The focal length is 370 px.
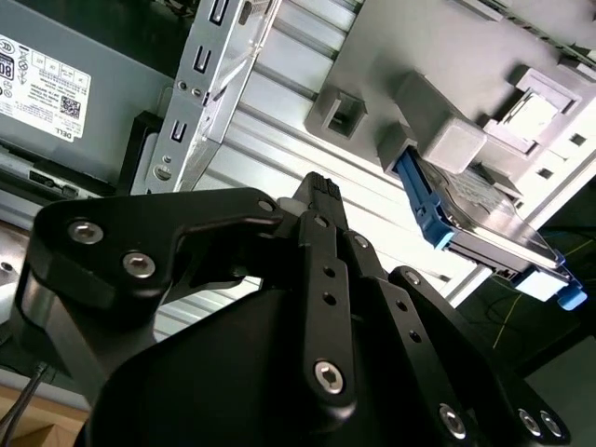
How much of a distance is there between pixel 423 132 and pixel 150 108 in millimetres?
161

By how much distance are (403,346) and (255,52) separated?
0.928ft

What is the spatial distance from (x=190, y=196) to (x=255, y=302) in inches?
1.41

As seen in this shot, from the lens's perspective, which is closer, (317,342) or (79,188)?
(317,342)

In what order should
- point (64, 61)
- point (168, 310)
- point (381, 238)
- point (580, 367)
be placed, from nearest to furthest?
point (64, 61)
point (381, 238)
point (168, 310)
point (580, 367)

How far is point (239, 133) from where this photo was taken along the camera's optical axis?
0.37m

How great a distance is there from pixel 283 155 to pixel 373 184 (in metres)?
0.10

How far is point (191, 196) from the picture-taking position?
3.94 inches

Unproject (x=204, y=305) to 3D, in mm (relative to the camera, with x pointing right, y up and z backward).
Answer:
(-126, -114, -499)

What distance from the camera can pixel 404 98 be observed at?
0.31m

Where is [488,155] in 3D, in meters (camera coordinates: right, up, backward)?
(0.185, 0.064, -0.354)

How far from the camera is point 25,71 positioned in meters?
0.19

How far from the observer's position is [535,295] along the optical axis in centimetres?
24.9

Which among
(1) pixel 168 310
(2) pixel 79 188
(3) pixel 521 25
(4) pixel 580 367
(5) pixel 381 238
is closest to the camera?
(2) pixel 79 188

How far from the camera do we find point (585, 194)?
1.24m

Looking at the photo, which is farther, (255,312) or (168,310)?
(168,310)

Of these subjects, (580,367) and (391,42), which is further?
(580,367)

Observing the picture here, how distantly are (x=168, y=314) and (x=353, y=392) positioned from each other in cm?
49.8

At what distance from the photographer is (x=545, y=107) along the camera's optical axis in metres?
0.32

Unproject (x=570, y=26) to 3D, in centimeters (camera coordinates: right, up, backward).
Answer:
(21.9, 15.7, -29.3)

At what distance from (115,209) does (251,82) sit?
284 millimetres

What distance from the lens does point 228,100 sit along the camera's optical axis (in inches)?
13.22

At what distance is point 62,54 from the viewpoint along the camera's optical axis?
183 mm
